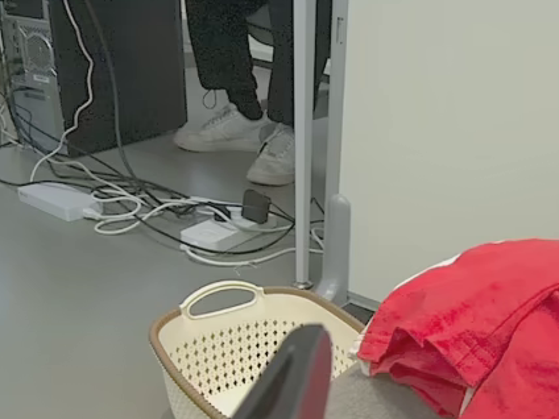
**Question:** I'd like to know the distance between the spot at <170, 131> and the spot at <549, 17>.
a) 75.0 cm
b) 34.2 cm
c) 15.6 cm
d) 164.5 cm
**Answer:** d)

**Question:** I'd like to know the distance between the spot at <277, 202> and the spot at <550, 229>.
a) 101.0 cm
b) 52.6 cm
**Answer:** a)

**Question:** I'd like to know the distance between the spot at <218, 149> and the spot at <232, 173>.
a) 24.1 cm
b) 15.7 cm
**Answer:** a)

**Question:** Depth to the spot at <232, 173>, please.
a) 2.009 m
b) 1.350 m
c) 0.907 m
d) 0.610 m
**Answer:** a)

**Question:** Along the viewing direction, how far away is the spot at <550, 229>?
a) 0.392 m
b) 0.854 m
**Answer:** b)

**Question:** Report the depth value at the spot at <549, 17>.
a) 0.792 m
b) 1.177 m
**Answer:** a)

